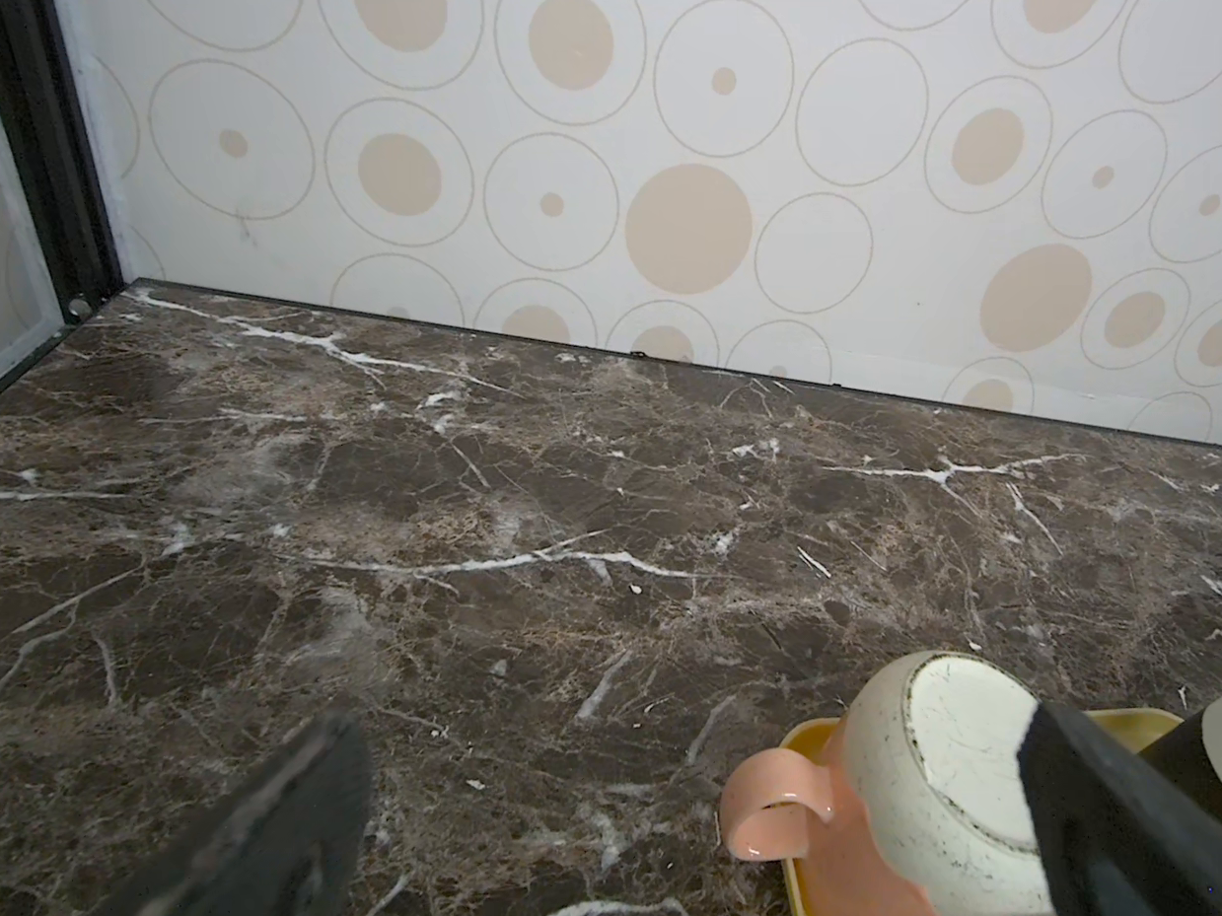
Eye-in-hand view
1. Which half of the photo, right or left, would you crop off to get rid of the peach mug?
right
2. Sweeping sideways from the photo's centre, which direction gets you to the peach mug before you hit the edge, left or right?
right
